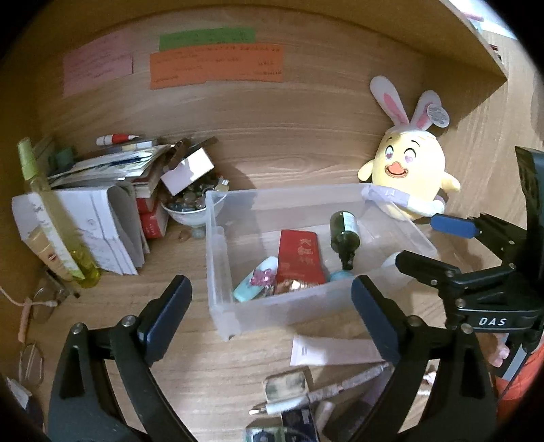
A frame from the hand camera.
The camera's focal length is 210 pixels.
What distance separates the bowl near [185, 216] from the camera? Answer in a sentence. The bowl near [185, 216] appears at a camera distance of 0.272 m.
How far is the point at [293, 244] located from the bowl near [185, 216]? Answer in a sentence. distance from the point at [293, 244] to the bowl near [185, 216] is roughly 0.156 m
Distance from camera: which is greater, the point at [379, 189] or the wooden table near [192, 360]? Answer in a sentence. Of the point at [379, 189] and the wooden table near [192, 360], the camera is farther from the point at [379, 189].
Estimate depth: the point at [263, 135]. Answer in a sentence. The point at [263, 135] lies at roughly 0.335 m from the camera.
